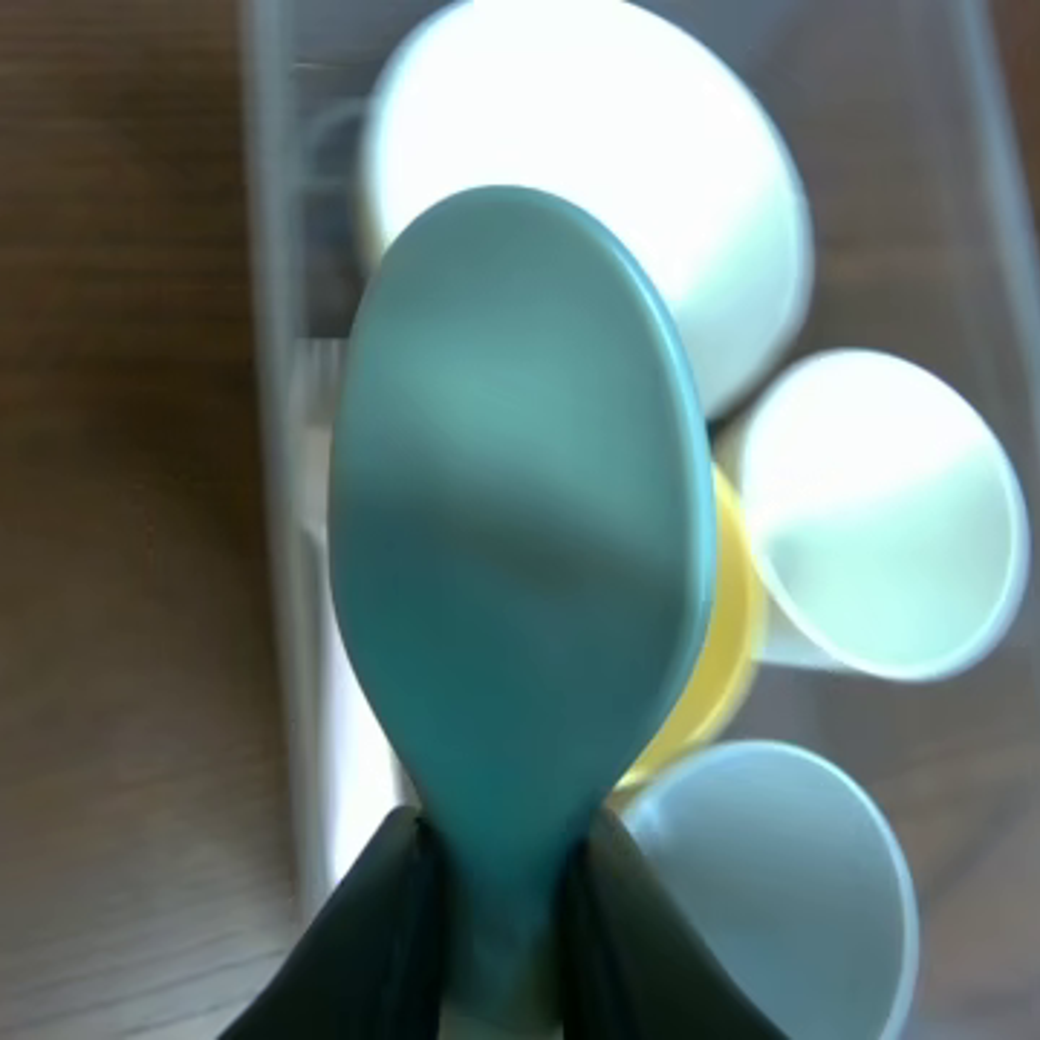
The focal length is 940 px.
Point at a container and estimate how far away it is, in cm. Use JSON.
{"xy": [989, 752], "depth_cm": 32.2}
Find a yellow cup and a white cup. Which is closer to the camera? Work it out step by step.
Yellow cup: at (741, 622), depth ≈ 19.9 cm
White cup: at (862, 457), depth ≈ 25.3 cm
Compare the depths: 19.9 < 25.3
Closer: yellow cup
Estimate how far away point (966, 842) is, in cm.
31.3
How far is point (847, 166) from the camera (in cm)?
35.0
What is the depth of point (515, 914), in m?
0.085
